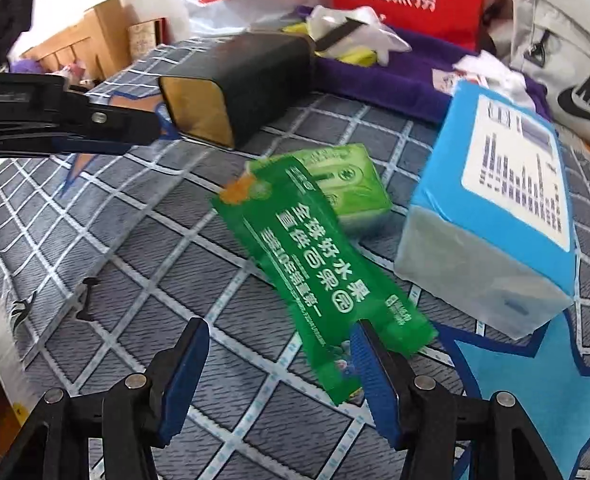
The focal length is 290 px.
Which has the larger distance to the camera, the small green tissue pack at (349, 187) or the blue tissue pack at (502, 211)?
The small green tissue pack.
How much more distant than point (365, 444) is the checked bedspread at (178, 287)? [inches]
1.9 inches.
If I'm looking through this camera, how far away is the green sachet at (321, 268)? [inches]
5.3 inches.
I'd like the distance from the camera to point (377, 353). [inches]
3.4 inches.
